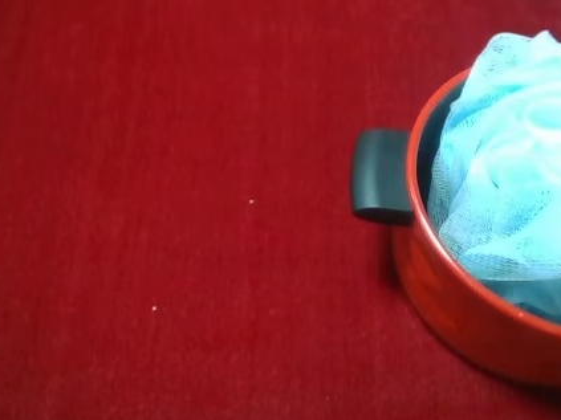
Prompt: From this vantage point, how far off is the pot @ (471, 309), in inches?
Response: approximately 13 in

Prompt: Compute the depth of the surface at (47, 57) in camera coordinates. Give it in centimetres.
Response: approximately 46 cm

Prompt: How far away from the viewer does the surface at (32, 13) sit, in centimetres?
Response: approximately 48 cm

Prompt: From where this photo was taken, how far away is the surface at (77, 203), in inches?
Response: approximately 16 in

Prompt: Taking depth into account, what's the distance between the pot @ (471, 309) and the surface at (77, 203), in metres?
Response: approximately 0.20 m

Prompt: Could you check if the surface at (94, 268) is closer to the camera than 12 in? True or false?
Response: false

